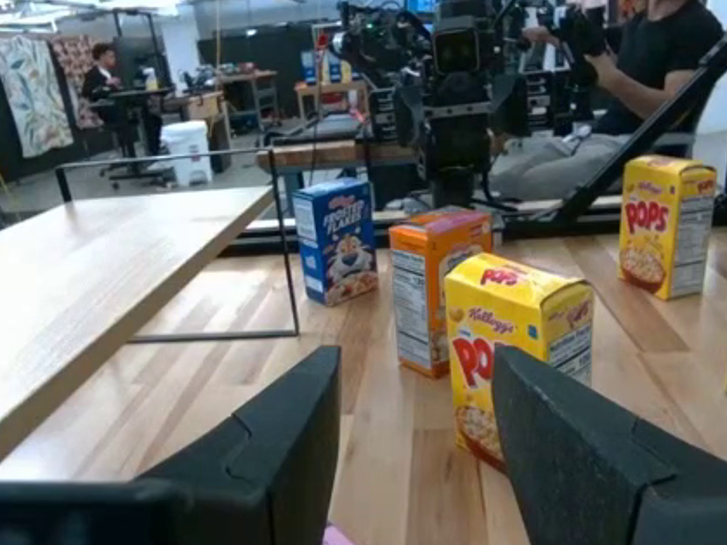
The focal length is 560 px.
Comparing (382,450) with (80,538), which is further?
(382,450)

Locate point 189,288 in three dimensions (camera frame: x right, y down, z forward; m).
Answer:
(-0.215, 0.021, 0.701)

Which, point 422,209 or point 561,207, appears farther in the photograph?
point 422,209

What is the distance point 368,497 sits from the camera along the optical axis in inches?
13.17

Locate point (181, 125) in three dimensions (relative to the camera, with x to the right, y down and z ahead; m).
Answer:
(-1.407, -1.133, 4.363)

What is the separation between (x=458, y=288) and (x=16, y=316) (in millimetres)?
225

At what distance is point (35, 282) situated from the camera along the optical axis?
12.19 inches

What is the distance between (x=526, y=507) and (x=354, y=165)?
1759 mm

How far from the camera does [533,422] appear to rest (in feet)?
0.277

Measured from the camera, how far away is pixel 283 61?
4.380m

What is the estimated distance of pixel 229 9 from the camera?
14.313 feet

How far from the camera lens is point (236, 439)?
6.8 cm

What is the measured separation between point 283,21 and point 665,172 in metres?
4.383

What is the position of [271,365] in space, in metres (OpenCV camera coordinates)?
(-0.081, 0.082, 0.498)

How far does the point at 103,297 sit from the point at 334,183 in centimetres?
34.4

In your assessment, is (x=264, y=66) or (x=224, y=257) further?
(x=264, y=66)

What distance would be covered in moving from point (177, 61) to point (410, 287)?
4.647 meters

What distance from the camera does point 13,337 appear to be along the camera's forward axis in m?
0.243

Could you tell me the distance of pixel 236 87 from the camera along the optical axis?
14.628 ft

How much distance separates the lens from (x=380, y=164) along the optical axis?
1.796 m

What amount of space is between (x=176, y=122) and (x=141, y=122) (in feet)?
0.859

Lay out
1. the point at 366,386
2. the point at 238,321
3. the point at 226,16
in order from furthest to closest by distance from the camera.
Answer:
the point at 226,16, the point at 238,321, the point at 366,386

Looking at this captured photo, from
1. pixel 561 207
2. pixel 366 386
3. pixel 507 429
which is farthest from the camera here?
pixel 561 207
